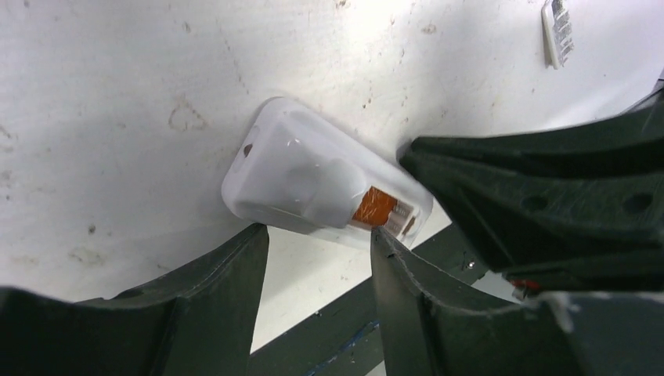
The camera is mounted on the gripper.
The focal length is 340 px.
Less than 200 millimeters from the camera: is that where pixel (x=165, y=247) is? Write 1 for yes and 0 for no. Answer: 1
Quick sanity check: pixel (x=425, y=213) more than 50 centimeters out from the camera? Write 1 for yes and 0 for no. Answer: 0
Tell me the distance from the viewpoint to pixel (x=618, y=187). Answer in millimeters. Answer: 107 millimeters
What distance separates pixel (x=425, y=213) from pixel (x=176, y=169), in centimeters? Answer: 13.5 centimeters
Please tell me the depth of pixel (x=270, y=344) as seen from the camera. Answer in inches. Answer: 8.1 inches
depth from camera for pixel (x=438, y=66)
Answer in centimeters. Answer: 18.2 centimeters
